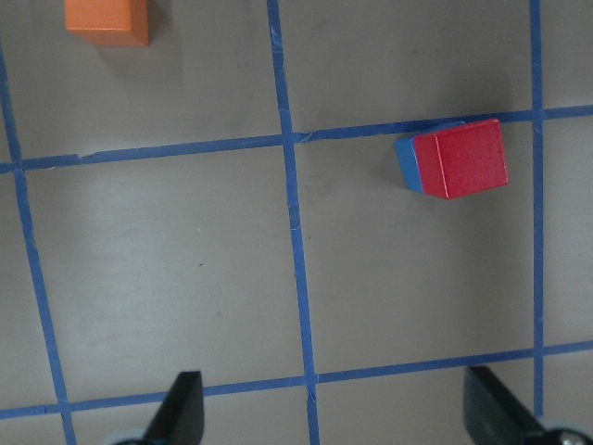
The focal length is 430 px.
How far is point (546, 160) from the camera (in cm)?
41.3
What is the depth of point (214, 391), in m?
0.431
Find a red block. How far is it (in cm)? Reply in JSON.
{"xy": [461, 161], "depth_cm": 31.0}
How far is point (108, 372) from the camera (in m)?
0.422
